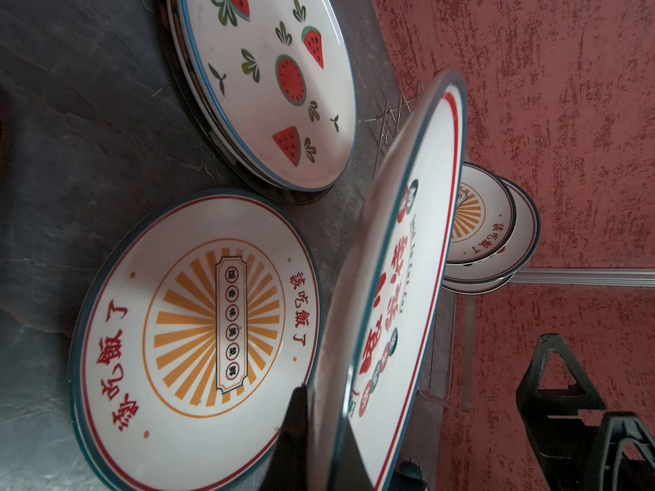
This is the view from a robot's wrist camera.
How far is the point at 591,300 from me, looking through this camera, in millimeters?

811 millimeters

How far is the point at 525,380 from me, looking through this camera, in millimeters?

285 millimeters

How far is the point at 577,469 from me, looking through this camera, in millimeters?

233 millimeters

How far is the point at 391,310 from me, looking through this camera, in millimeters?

163 millimeters

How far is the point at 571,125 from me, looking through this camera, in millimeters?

551 millimeters

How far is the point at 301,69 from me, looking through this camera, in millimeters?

262 millimeters

